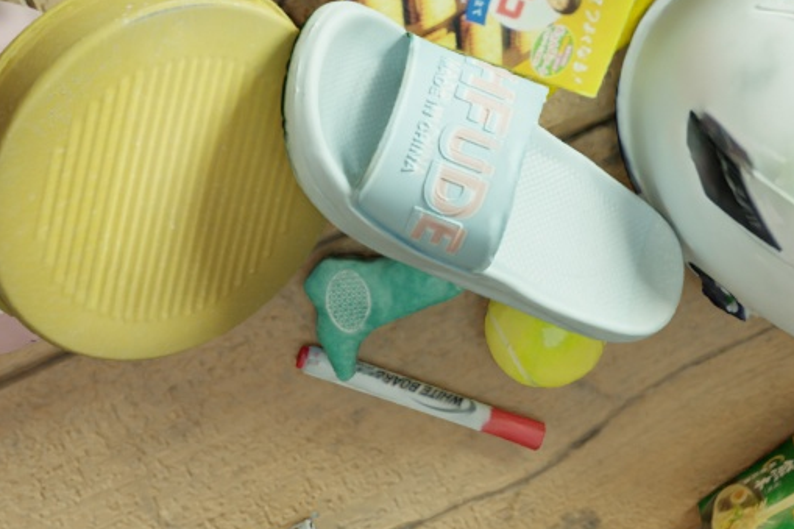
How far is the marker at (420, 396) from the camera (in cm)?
79.0
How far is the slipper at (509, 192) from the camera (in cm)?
69.4
